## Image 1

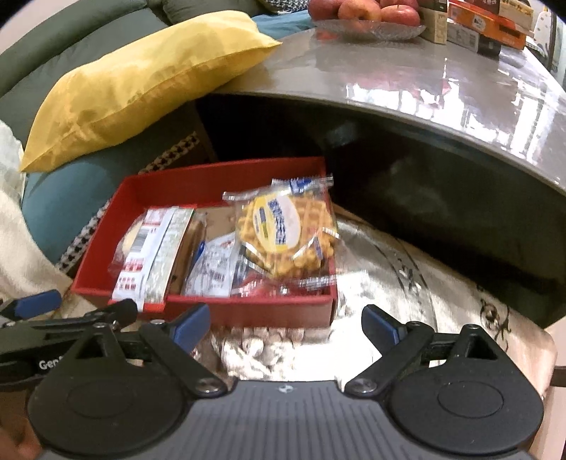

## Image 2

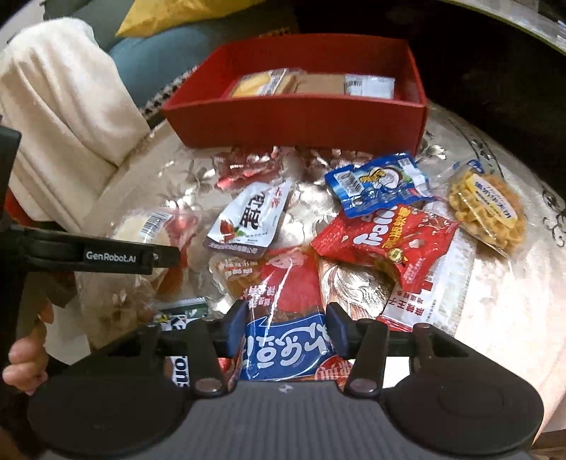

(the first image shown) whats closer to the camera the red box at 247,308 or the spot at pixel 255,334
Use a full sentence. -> The red box at 247,308 and the spot at pixel 255,334 differ in depth, and the closer of them is the red box at 247,308.
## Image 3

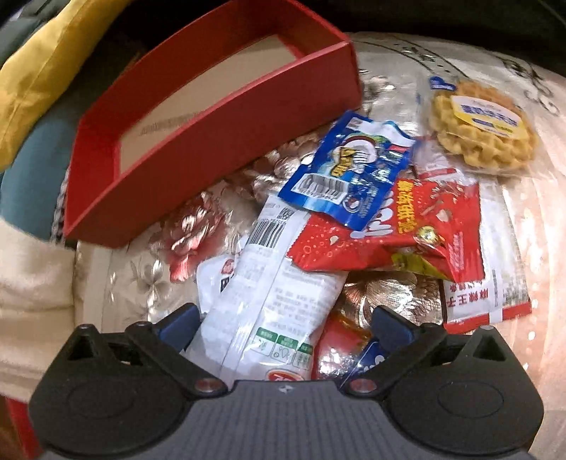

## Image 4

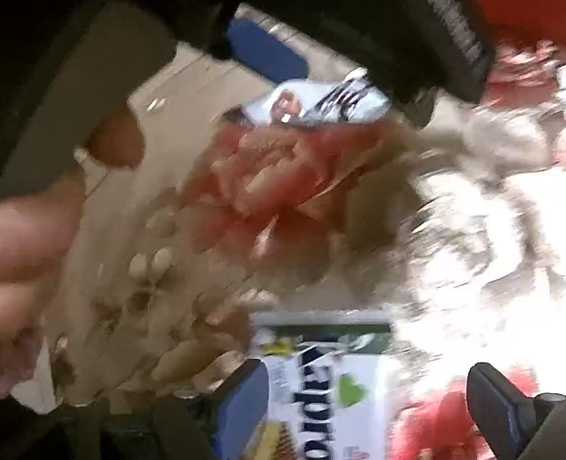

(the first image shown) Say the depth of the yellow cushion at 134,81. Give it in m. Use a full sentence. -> The z-distance from the camera to the yellow cushion at 134,81 is 0.232 meters.
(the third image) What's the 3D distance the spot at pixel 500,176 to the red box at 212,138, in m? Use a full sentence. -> Measured in 3D, the distance from the spot at pixel 500,176 to the red box at 212,138 is 0.194 meters.
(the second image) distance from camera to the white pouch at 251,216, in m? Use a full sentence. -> The estimated depth of the white pouch at 251,216 from the camera is 0.225 meters.
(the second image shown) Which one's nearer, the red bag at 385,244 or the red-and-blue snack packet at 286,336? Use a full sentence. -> When the red bag at 385,244 and the red-and-blue snack packet at 286,336 are compared by distance to the camera, the closer is the red-and-blue snack packet.
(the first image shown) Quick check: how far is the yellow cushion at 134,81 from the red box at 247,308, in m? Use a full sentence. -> Measured point to point, the yellow cushion at 134,81 and the red box at 247,308 are 0.294 meters apart.
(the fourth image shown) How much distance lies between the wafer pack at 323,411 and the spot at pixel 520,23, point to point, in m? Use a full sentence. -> The spot at pixel 520,23 lies at a distance from the wafer pack at 323,411 of about 0.228 meters.
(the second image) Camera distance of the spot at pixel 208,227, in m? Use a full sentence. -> Measured from the camera, the spot at pixel 208,227 is 0.251 meters away.
